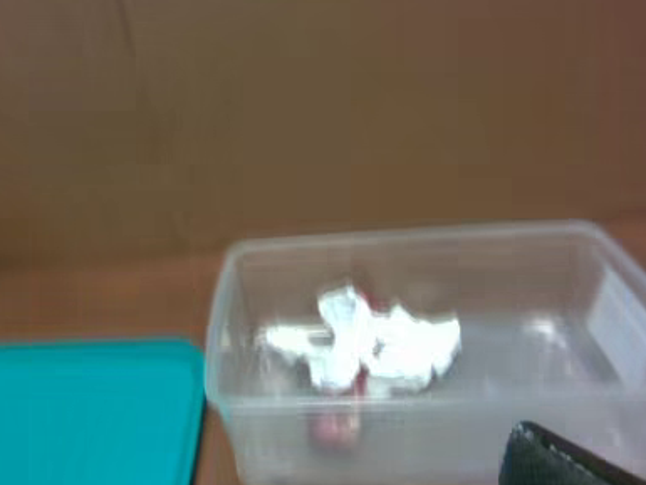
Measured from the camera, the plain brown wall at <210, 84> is 58.0 cm away.
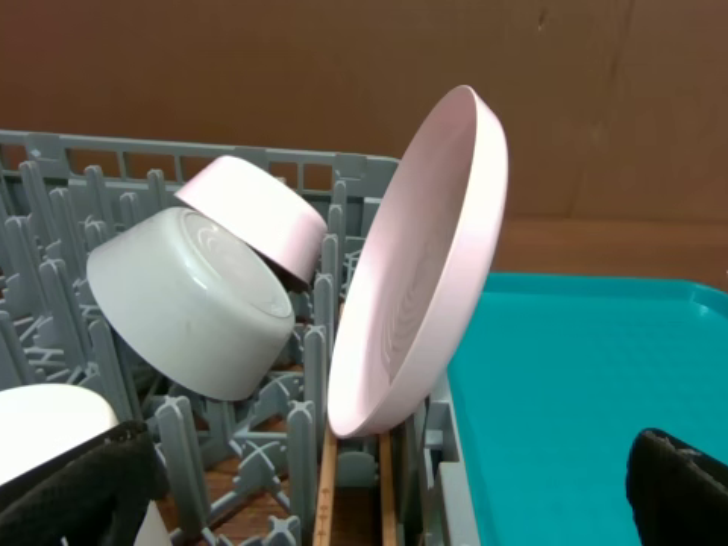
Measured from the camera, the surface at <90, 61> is 52.4 cm away.
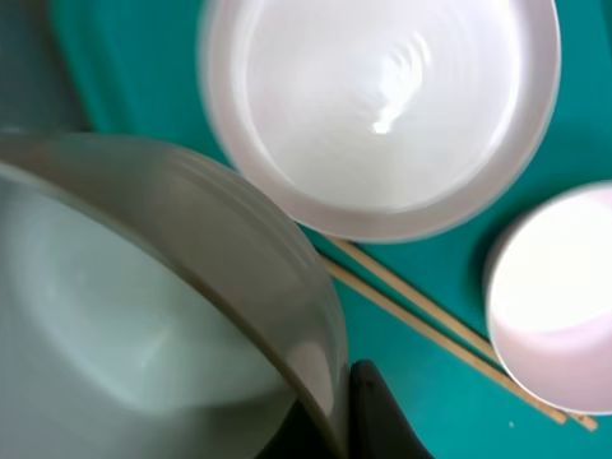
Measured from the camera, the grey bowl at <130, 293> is 14.0 cm away.
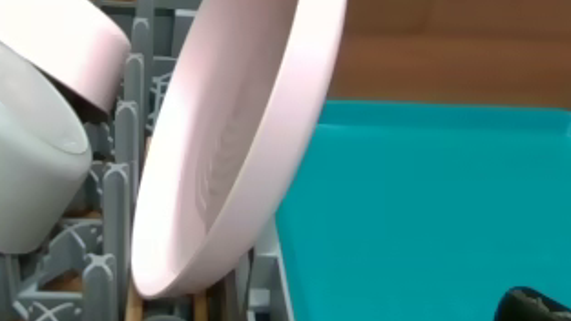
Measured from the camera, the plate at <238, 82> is 30.0 cm away.
